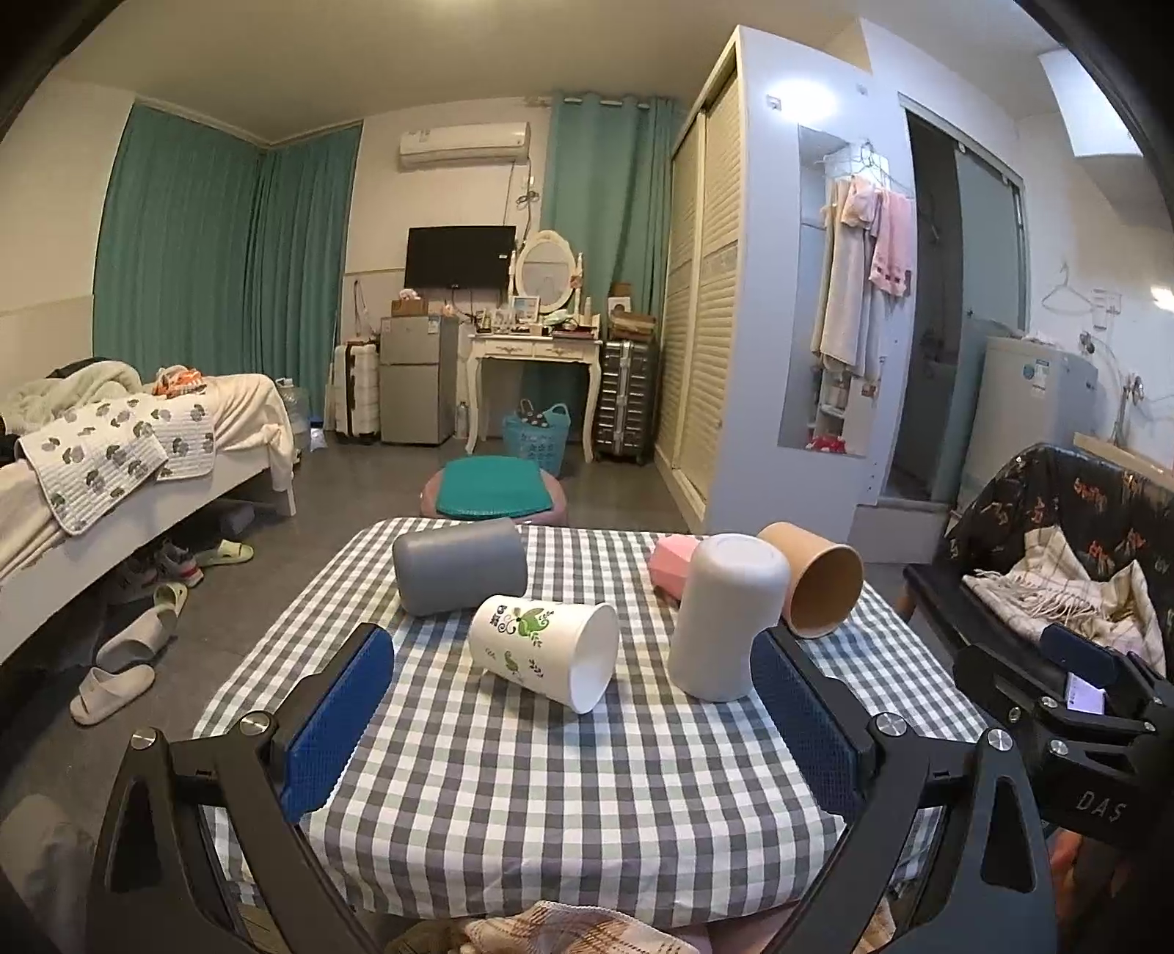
Should a planner that only sees the right half of the picture be able to grasp the brown paper cup at x=825, y=588? Answer in JSON.

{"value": "yes"}

Should I tell a person facing the camera to turn to their right from the white cup at x=560, y=650 to find the brown paper cup at x=825, y=588? Answer in JSON.

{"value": "no"}

